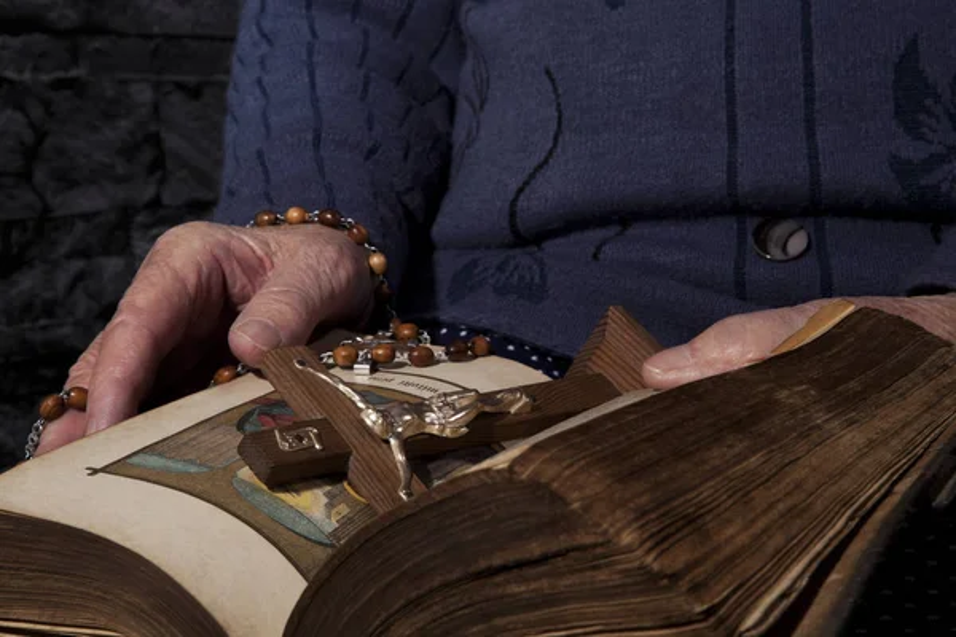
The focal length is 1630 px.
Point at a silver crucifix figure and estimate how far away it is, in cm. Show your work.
Pixel: (426, 416)
Endpoints: (297, 367), (529, 410)
Span in pixels = √((529 − 297)² + (410 − 367)²) = 236 px
Physical span ≈ 8.8 cm
Depth = focal length × physical span / span in pixels = 1630 × 8.8 / 236 = 60.8 cm
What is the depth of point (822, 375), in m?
0.557
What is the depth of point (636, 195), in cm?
80.3
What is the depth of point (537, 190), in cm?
83.4
